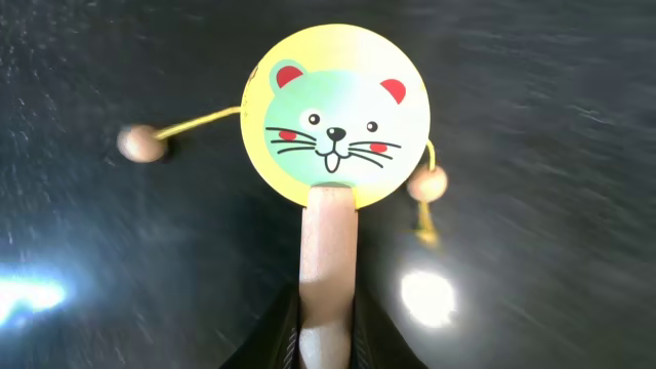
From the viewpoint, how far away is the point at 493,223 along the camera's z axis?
11.2cm

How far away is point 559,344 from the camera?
11.6 centimetres

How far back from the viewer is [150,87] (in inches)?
4.21

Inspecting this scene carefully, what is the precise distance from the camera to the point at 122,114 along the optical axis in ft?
0.353

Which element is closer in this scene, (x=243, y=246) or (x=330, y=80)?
(x=330, y=80)

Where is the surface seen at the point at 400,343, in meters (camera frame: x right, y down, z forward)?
(0.014, 0.030, 0.064)

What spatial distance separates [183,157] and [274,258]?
4.4cm

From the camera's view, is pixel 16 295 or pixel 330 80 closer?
pixel 330 80

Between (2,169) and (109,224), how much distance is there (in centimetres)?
3.8

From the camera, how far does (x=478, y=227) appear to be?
11.2 cm

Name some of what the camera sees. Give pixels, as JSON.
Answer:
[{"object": "rattle drum", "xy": [333, 129]}]

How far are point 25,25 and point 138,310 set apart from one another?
0.324 ft

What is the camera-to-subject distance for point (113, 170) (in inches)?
4.29

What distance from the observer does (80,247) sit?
0.110 metres

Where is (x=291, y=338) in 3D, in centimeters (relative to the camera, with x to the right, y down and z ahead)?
(-0.7, 3.0, 6.7)

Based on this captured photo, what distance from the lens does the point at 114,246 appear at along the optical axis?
0.110 m
